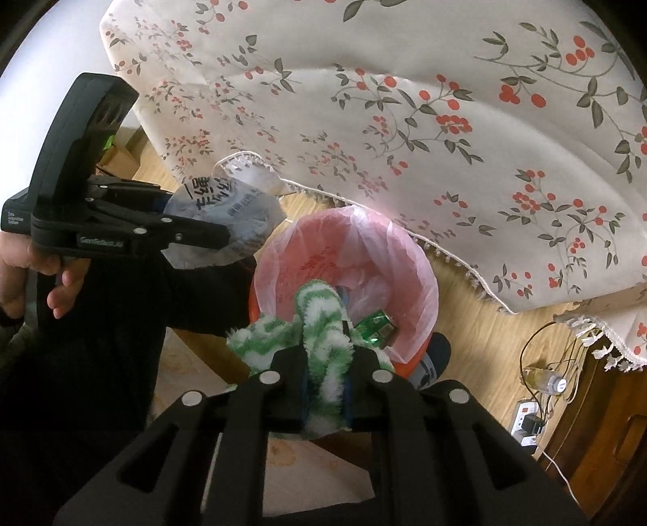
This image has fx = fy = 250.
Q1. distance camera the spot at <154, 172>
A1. Roughly 106.8cm.

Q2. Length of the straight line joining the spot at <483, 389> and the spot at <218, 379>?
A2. Roughly 64.0cm.

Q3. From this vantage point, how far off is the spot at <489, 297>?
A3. Roughly 33.5cm.

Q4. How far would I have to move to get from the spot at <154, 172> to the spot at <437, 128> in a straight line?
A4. Roughly 141.2cm.

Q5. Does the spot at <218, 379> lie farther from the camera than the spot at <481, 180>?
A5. Yes.

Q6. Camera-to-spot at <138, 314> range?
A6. Roughly 23.5cm.

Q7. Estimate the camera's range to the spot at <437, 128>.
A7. Roughly 16.3cm.

